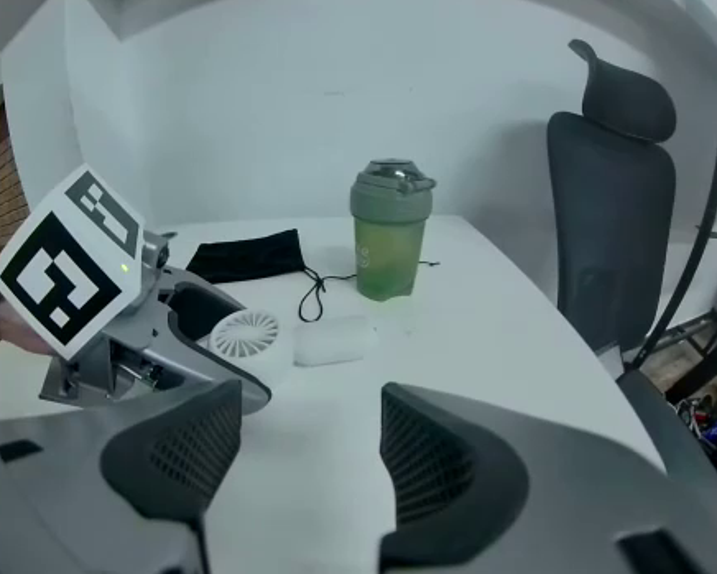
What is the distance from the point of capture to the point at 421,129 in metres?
0.525

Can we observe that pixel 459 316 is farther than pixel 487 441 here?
Yes

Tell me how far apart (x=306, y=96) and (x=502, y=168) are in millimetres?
529

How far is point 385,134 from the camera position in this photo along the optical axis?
1.732 feet

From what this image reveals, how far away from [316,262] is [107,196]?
29.3cm

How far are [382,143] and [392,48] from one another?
0.226 metres

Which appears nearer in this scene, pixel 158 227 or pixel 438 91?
pixel 438 91

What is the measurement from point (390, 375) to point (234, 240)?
15.26 inches

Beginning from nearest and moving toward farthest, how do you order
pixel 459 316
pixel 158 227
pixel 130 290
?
pixel 130 290, pixel 459 316, pixel 158 227

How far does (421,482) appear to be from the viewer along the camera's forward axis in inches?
3.35

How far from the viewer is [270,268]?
0.349m

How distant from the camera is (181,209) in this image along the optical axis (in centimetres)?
58.7

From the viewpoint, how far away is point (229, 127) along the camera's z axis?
0.483 metres

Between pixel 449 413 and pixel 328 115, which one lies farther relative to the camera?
pixel 328 115

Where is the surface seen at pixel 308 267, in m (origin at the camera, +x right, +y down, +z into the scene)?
(-0.075, -0.030, 0.368)

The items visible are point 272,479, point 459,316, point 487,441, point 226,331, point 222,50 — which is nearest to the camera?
point 487,441

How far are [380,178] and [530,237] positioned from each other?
0.699 metres

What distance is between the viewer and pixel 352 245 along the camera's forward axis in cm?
43.2

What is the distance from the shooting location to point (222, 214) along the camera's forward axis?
608 millimetres

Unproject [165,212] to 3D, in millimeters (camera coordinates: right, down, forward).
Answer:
(-578, -218, 587)

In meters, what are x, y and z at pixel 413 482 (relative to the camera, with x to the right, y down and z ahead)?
(0.025, 0.080, 0.089)

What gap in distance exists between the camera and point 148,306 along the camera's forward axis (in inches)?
5.14

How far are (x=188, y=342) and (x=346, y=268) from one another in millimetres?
252
